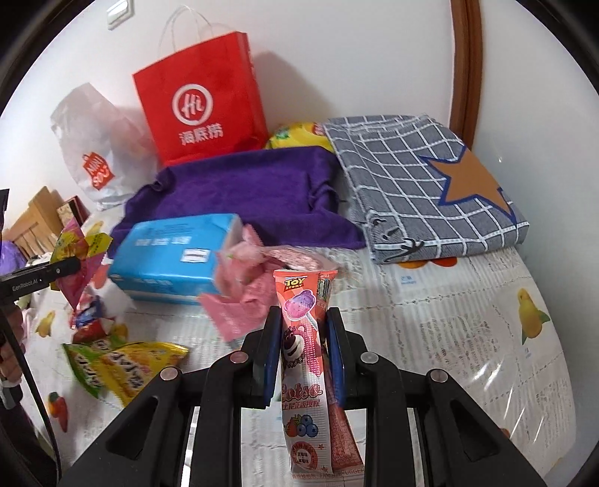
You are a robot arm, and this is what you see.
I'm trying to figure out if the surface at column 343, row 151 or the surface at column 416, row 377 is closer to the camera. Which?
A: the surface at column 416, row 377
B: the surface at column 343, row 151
A
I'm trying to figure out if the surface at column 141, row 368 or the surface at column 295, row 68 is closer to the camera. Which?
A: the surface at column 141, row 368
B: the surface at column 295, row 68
A
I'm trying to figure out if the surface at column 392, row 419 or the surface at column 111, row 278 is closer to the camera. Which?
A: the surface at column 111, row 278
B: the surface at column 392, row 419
B
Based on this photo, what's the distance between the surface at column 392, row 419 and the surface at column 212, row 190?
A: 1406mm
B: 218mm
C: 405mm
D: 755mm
C
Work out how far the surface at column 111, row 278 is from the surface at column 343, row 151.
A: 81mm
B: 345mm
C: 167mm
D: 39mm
B
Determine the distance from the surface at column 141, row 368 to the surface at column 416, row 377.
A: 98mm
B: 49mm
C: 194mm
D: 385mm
C
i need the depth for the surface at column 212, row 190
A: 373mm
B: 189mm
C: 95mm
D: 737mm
A
